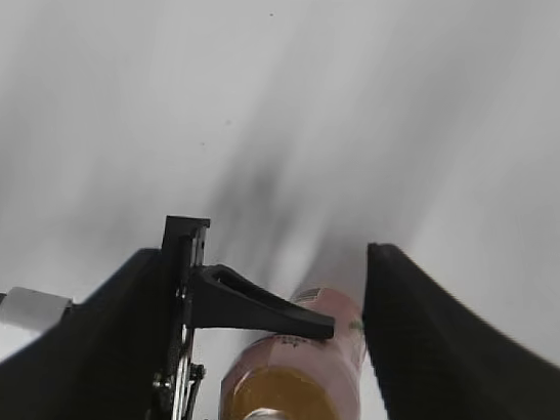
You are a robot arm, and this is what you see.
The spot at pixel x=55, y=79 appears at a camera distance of 0.441 m.
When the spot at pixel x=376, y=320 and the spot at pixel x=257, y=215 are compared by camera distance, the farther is the spot at pixel x=257, y=215.
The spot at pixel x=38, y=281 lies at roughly 0.448 m from the camera.
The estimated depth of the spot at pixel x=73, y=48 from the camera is 0.435 m.
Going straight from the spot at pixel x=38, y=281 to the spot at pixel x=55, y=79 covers 0.179 m.
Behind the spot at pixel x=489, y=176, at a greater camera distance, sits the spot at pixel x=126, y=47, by 0.065 m.
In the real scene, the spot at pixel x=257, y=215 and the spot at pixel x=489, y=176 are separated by 0.173 m, point to point.
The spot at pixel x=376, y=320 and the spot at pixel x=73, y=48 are 0.418 m apart.
